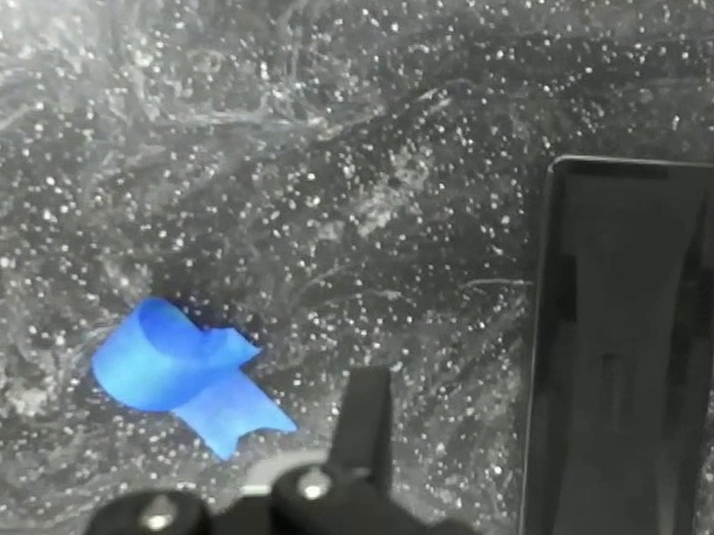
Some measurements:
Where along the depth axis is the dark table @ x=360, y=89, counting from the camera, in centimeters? 24.9
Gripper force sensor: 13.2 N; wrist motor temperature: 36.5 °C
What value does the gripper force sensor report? The gripper force sensor reports 13.2 N.
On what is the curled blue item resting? On the speckled dark surface
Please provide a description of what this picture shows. A curled piece of blue ribbon-like material and a dark rectangular object with a glossy surface rest on a speckled black and grey surface, with part of a dark gripper visible at the bottom edge.
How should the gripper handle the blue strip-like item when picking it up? Pinch it gently to avoid crushing it
